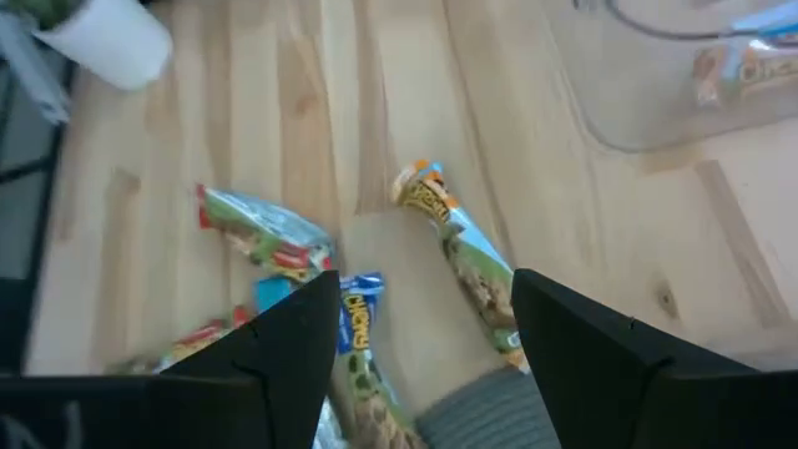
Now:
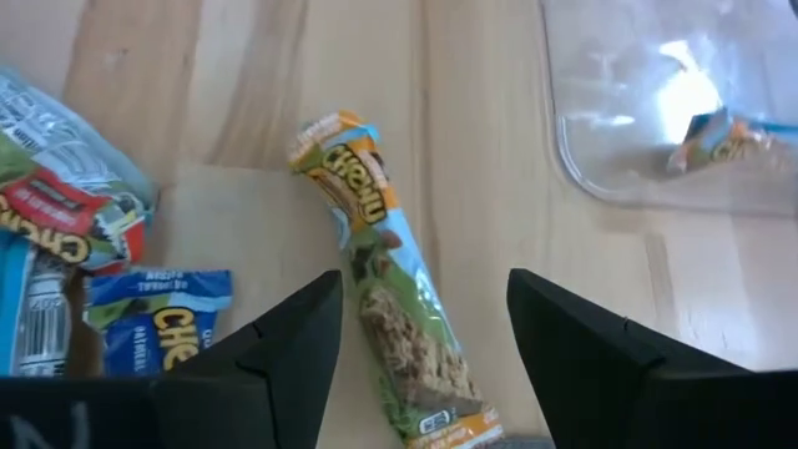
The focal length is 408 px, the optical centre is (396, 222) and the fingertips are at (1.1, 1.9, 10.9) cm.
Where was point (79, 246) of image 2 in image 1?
[305, 273]
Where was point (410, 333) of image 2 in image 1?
[484, 282]
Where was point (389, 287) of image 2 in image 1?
[464, 257]
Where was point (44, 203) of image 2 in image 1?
[287, 257]
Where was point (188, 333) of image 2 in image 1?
[362, 305]
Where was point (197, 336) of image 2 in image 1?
[366, 306]
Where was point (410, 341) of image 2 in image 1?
[486, 287]
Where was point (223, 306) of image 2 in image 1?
[379, 290]
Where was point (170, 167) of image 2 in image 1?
[337, 222]
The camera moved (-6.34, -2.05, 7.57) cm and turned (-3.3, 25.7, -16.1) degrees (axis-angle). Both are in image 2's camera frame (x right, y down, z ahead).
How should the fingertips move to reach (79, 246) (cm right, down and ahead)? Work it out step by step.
In image 1: (305, 273)
Lens distortion: small
With the camera's turn undone = (305, 273) rotated by (3.3, -25.7, 16.1) degrees = (67, 195)
Parallax in y = 195 - 246 = -51 px
Pixels from centre = 195 - 222 = -27 px
Depth = (focal length * move down - pixels from centre * move ahead) / parallax = (408 * (-2.05) - (-27) * 7.57) / (-51) = (-836.4 - (-204.39)) / (-51) = -632.01 / (-51) = 12.4 cm
Right of the camera: about -9.8 cm
Down from the camera: about 0.7 cm
Offset = (right, down, depth) - fingertips = (-9.8, 0.7, 12.4) - (1.1, 1.9, 10.9) = (-10.9, -1.2, 1.5) cm
Would the fingertips close on that exact spot? no
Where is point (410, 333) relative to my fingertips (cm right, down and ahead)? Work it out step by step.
In image 1: (484, 282)
Lens distortion: small
With the camera's turn undone = (484, 282) rotated by (3.3, -25.7, 16.1) degrees = (283, 255)
Parallax in x = 283 - 410 = -127 px
Pixels from centre = 283 - 396 = -113 px
Depth = (focal length * move right - pixels from centre * move ahead) / parallax = (408 * (-6.34) - (-113) * 7.57) / (-127) = (-2586.72 - (-855.41)) / (-127) = -1731.31 / (-127) = 13.6 cm
Right of the camera = (x - centre x) * depth / focal length = (410 - 396) * 13.6 / 408 = 0.5 cm
Down from the camera = (y - centre y) * depth / focal length = (333 - 222) * 13.6 / 408 = 3.7 cm
Offset = (right, down, depth) - fingertips = (0.5, 3.7, 13.6) - (1.1, 1.9, 10.9) = (-0.6, 1.8, 2.7) cm
Would the fingertips close on that exact spot? no
